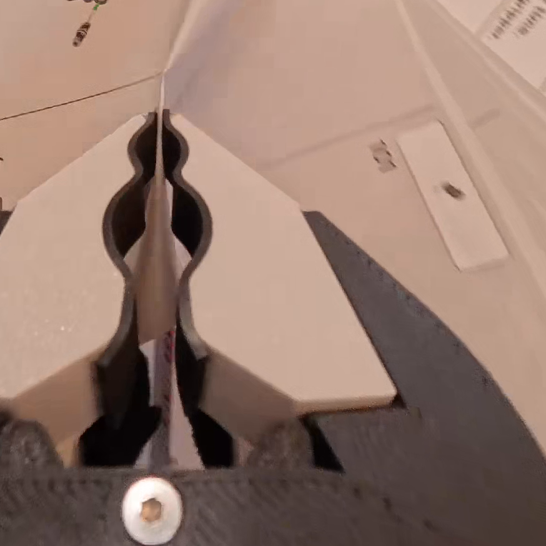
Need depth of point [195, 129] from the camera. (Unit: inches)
Somewhere near 4.5 inches.
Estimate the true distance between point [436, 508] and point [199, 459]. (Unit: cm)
Looks like 15.1 centimetres.
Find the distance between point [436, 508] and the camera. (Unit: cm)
It's 6.5 centimetres away.
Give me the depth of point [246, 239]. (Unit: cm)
Estimated at 9.1 centimetres.
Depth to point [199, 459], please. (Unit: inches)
Depth: 8.0 inches.
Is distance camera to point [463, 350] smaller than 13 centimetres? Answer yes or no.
Yes
